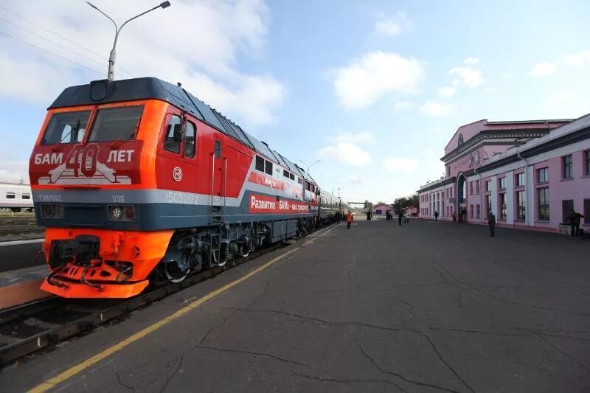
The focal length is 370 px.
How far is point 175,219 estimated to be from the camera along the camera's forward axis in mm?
6414

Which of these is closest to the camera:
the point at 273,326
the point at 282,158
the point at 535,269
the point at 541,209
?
the point at 273,326

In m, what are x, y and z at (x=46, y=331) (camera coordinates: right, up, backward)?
(-3.08, -1.67, -4.60)

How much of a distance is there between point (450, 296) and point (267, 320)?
3540 mm

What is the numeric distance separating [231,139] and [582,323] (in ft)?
24.3

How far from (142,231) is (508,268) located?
9.32 meters

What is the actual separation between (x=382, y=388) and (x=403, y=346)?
3.79ft

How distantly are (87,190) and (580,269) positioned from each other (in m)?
11.9

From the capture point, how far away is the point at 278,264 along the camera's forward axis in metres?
10.7

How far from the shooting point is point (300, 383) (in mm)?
3475

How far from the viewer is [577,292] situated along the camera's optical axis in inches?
285

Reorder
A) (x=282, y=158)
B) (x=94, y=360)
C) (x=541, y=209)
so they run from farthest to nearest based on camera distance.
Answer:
(x=541, y=209), (x=282, y=158), (x=94, y=360)

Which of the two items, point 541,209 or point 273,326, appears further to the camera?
point 541,209

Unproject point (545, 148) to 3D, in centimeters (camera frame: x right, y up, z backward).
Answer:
(1877, 359, -2791)

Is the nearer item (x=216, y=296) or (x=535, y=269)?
(x=216, y=296)

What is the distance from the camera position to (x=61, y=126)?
6562 millimetres

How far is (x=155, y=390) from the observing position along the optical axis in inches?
132

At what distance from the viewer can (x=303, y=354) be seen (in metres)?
4.15

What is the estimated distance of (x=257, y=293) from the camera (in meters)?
7.10

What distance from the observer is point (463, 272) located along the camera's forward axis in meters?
9.34

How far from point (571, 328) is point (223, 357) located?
464cm

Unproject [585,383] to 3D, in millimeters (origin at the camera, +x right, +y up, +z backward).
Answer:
(2719, -1748, -3488)

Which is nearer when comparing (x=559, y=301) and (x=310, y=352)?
(x=310, y=352)
